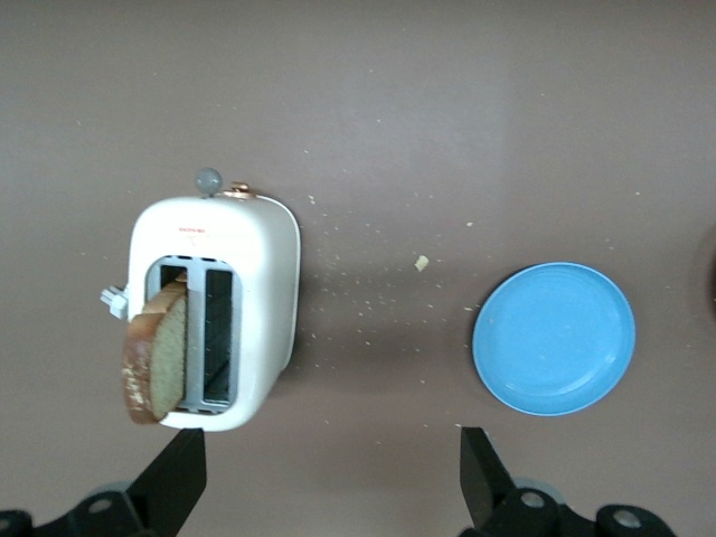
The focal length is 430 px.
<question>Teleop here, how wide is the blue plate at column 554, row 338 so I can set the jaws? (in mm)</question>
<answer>I'd put it at 199 millimetres.</answer>
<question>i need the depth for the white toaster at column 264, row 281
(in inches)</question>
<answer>That's 15.4 inches.</answer>
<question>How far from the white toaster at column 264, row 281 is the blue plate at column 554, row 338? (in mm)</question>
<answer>I get 375 millimetres.</answer>
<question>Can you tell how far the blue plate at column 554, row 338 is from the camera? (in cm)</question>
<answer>The camera is 54.8 centimetres from the blue plate at column 554, row 338.</answer>
